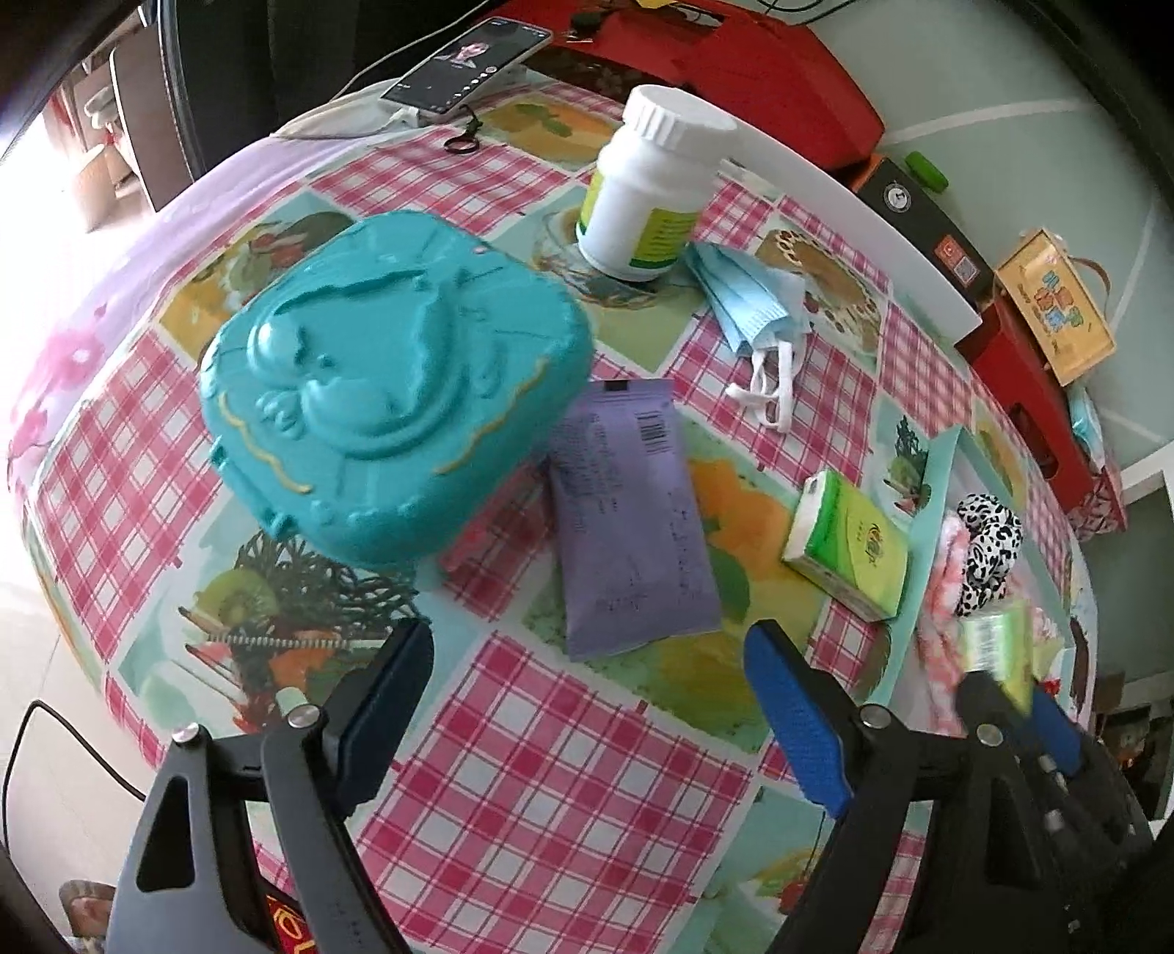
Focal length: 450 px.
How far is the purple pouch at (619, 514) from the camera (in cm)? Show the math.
Real span ~ 5.4 cm
Opposite edges: (555, 528), (696, 499)
Span in pixels = sqrt((696 - 555)**2 + (528 - 499)**2) = 144 px
Distance = focal length * real span / span in pixels = 450 * 5.4 / 144 = 16.9 cm
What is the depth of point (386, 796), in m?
0.118
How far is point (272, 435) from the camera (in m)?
0.071
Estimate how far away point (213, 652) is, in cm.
11.6
